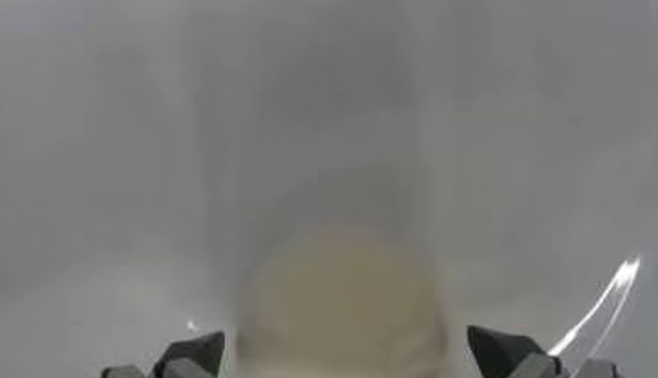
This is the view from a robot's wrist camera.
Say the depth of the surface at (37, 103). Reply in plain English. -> The distance from the camera to the surface at (37, 103) comes out to 21.6 cm.
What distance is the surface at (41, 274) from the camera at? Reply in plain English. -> The surface at (41, 274) is at a depth of 22.4 cm.
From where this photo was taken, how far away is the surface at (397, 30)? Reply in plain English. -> Relative to the camera, the surface at (397, 30) sits at a depth of 23.2 cm.
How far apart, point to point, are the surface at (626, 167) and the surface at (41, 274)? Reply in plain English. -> The 3D distance between the surface at (626, 167) and the surface at (41, 274) comes to 23.3 cm.
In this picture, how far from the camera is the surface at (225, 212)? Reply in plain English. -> The surface at (225, 212) is at a depth of 23.0 cm.
